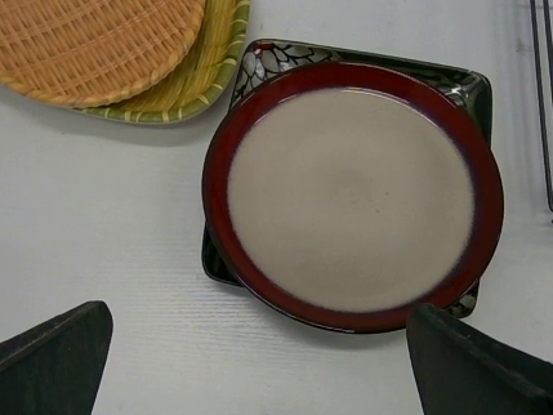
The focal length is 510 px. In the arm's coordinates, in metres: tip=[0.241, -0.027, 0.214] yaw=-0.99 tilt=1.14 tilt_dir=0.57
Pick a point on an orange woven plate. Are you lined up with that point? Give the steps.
Orange woven plate: at (83, 16)
Where the gripper would land if lowered vertically: (264, 355)
Error right in the image ≈ -0.141 m
Error up in the image ≈ 0.248 m
Image right, in the arm's axes = (cos(yaw), sin(yaw)) = (cos(-0.99), sin(-0.99)) = (0.549, -0.836)
Image up, in the arm's axes = (-sin(yaw), cos(yaw)) = (0.836, 0.549)
Move = error right × image right + error up × image up = -0.141 × (0.549, -0.836) + 0.248 × (0.836, 0.549) = (0.130, 0.254) m
Goal = tip + move = (0.241, -0.027) + (0.130, 0.254) = (0.371, 0.227) m
Distance to move = √(0.130² + 0.254²) = 0.285 m
Lined up (within 0.02 m)? 0.285 ≥ 0.02, so no
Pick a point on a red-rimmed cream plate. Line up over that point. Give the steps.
Red-rimmed cream plate: at (353, 196)
Where the gripper would land if lowered vertically: (264, 355)
Error right in the image ≈ 0.061 m
Error up in the image ≈ 0.107 m
Image right, in the arm's axes = (cos(yaw), sin(yaw)) = (cos(-0.99), sin(-0.99)) = (0.549, -0.836)
Image up, in the arm's axes = (-sin(yaw), cos(yaw)) = (0.836, 0.549)
Move = error right × image right + error up × image up = 0.061 × (0.549, -0.836) + 0.107 × (0.836, 0.549) = (0.123, 0.008) m
Goal = tip + move = (0.241, -0.027) + (0.123, 0.008) = (0.364, -0.019) m
Distance to move = √(0.123² + 0.008²) = 0.123 m
Lined up before moving (within 0.02 m)? 0.123 ≥ 0.02, so no
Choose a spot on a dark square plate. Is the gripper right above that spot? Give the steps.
Dark square plate: at (271, 61)
Where the gripper would land if lowered vertically: (264, 355)
Error right in the image ≈ 0.003 m
Error up in the image ≈ 0.217 m
Image right, in the arm's axes = (cos(yaw), sin(yaw)) = (cos(-0.99), sin(-0.99)) = (0.549, -0.836)
Image up, in the arm's axes = (-sin(yaw), cos(yaw)) = (0.836, 0.549)
Move = error right × image right + error up × image up = 0.003 × (0.549, -0.836) + 0.217 × (0.836, 0.549) = (0.183, 0.117) m
Goal = tip + move = (0.241, -0.027) + (0.183, 0.117) = (0.424, 0.090) m
Distance to move = √(0.183² + 0.117²) = 0.217 m
Lined up (within 0.02 m)? 0.217 ≥ 0.02, so no
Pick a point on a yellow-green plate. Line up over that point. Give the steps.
Yellow-green plate: at (219, 54)
Where the gripper would land if lowered vertically: (264, 355)
Error right in the image ≈ -0.037 m
Error up in the image ≈ 0.219 m
Image right, in the arm's axes = (cos(yaw), sin(yaw)) = (cos(-0.99), sin(-0.99)) = (0.549, -0.836)
Image up, in the arm's axes = (-sin(yaw), cos(yaw)) = (0.836, 0.549)
Move = error right × image right + error up × image up = -0.037 × (0.549, -0.836) + 0.219 × (0.836, 0.549) = (0.163, 0.151) m
Goal = tip + move = (0.241, -0.027) + (0.163, 0.151) = (0.404, 0.124) m
Distance to move = √(0.163² + 0.151²) = 0.222 m
Lined up before moving (within 0.02 m)? 0.222 ≥ 0.02, so no
